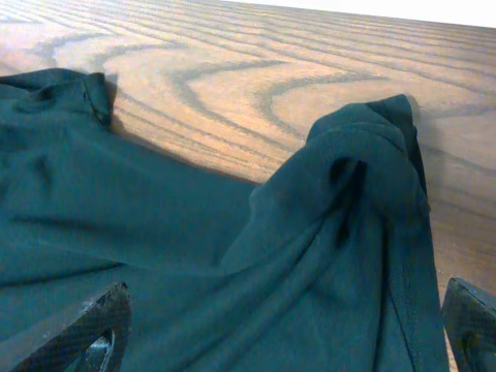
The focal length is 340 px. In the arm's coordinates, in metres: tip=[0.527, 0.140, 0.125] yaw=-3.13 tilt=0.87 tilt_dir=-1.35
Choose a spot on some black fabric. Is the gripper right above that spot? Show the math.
Black fabric: at (277, 270)
Going straight down, the gripper lands at: (332, 321)
Offset right in the image ≈ -0.035 m
Offset up in the image ≈ 0.031 m
Image right, in the arm's axes = (cos(yaw), sin(yaw)) = (cos(-3.13), sin(-3.13)) = (-1.000, -0.012)
Image up, in the arm's axes = (-sin(yaw), cos(yaw)) = (0.012, -1.000)
Move = offset right × image right + offset up × image up = -0.035 × (-1.000, -0.012) + 0.031 × (0.012, -1.000) = (0.035, -0.031) m
Target = tip + move = (0.527, 0.140) + (0.035, -0.031) = (0.562, 0.109) m
Distance to move = √(0.035² + (-0.031)²) = 0.047 m
Lined up (within 0.02 m)? 0.047 ≥ 0.02, so no
